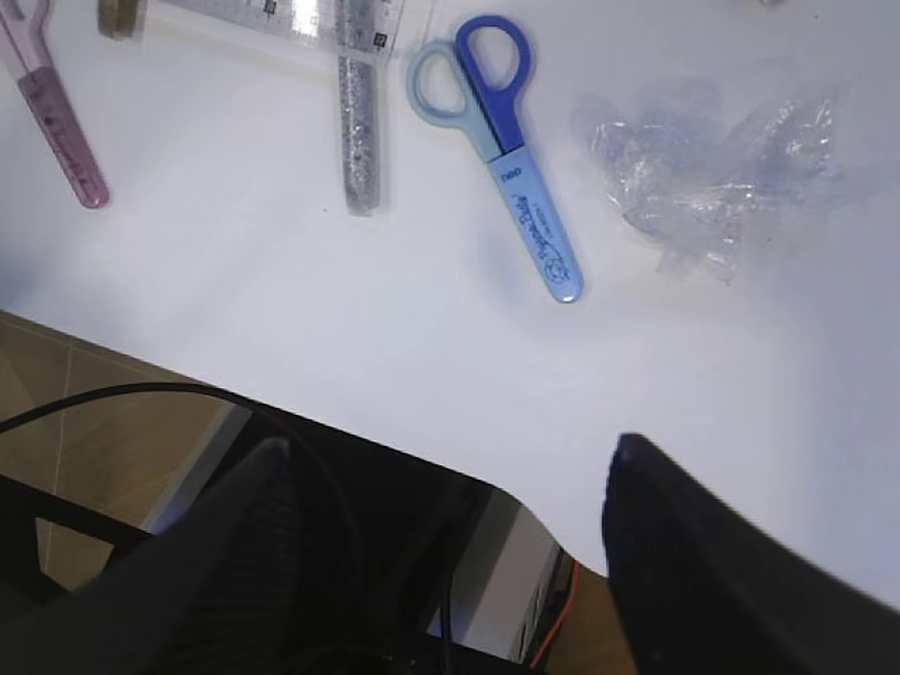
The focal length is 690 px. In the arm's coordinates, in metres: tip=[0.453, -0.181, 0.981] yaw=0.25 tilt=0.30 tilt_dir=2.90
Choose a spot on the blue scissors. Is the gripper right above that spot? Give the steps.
Blue scissors: at (511, 139)
Spot straight below the gripper: (552, 253)
Gap right in the image: about -0.019 m
Gap up in the image: about 0.046 m
Image right, in the arm's axes = (cos(yaw), sin(yaw)) = (cos(0.25), sin(0.25)) = (0.969, 0.247)
Image up, in the arm's axes = (-sin(yaw), cos(yaw)) = (-0.247, 0.969)
Move = gap right * image right + gap up * image up = -0.019 * (0.969, 0.247) + 0.046 * (-0.247, 0.969) = (-0.030, 0.040) m
Goal = tip + move = (0.453, -0.181) + (-0.030, 0.040) = (0.423, -0.141) m
Length of the move = sqrt((-0.030)^2 + 0.040^2) = 0.050 m
Lined up (within 0.02 m)? 0.050 >= 0.02, so no
